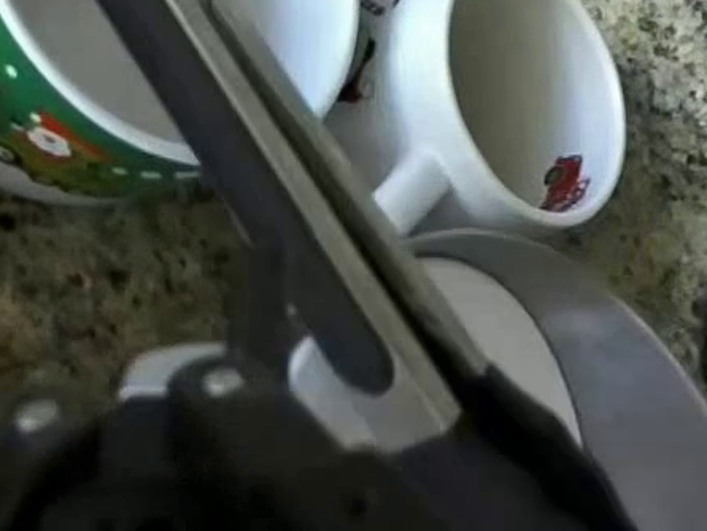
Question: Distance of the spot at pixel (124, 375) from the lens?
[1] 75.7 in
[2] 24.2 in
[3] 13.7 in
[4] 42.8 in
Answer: 3

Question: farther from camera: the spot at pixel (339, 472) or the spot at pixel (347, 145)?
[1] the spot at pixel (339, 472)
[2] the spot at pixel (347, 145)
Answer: 2

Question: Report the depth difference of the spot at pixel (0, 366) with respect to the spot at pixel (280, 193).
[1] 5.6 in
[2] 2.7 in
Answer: 1

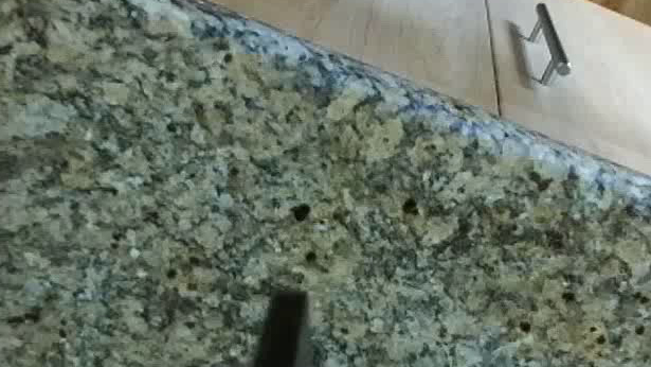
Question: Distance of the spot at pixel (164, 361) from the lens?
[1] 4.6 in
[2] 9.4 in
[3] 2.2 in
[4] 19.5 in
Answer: 4

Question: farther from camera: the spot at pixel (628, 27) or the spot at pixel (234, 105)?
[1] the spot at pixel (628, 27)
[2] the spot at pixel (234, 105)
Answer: 1

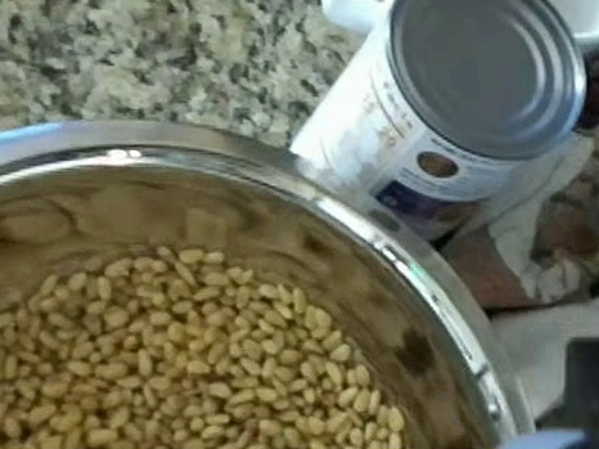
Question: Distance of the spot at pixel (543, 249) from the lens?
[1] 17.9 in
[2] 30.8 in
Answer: 1

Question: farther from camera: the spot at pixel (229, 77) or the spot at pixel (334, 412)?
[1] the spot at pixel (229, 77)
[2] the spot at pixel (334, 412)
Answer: 1

